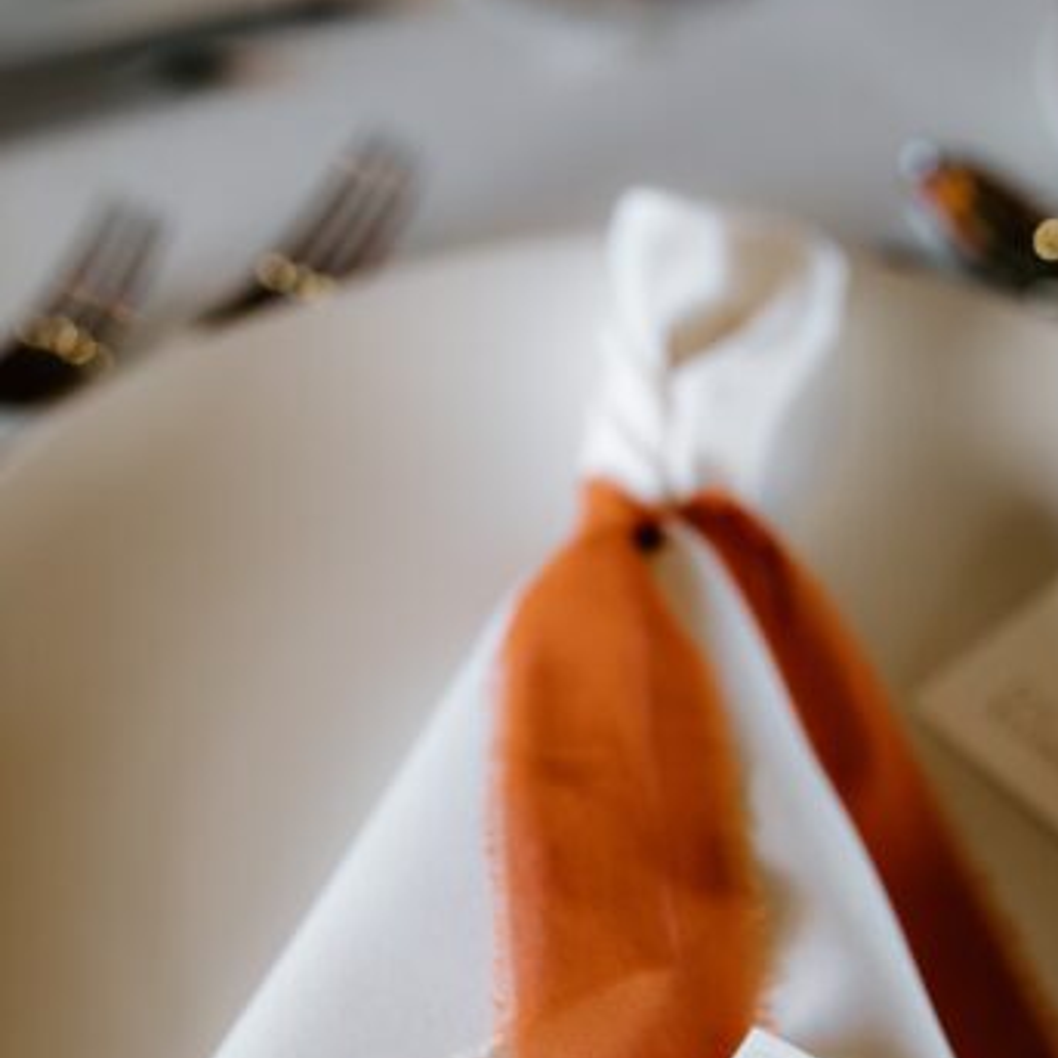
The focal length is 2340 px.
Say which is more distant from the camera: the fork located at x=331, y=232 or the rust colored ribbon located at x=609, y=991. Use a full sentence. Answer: For the fork located at x=331, y=232 versus the rust colored ribbon located at x=609, y=991, the deeper object is the fork.
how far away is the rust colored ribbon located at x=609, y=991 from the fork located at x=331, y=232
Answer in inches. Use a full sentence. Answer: The rust colored ribbon located at x=609, y=991 lies at a distance from the fork located at x=331, y=232 of about 8.8 inches.
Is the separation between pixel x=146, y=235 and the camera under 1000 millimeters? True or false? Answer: True.
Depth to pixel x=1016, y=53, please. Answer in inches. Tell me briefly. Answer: The camera is separated from pixel x=1016, y=53 by 22.2 inches.
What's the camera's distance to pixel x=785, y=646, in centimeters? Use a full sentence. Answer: Relative to the camera, pixel x=785, y=646 sits at a depth of 41.6 centimeters.
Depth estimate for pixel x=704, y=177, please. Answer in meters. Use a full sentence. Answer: From where the picture was taken, pixel x=704, y=177 is about 0.532 meters away.
